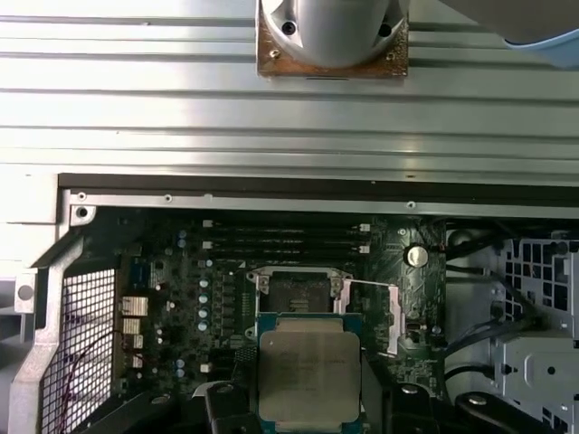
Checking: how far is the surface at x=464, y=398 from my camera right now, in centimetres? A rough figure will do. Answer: 11 centimetres.
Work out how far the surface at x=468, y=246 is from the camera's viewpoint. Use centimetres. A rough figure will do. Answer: 36 centimetres.
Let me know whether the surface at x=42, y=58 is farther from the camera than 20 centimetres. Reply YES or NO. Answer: YES.
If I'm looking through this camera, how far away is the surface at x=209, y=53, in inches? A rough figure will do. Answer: 15 inches.
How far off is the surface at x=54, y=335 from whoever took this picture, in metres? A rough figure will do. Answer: 0.21 metres.
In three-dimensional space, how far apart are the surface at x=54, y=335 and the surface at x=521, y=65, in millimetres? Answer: 486 millimetres.
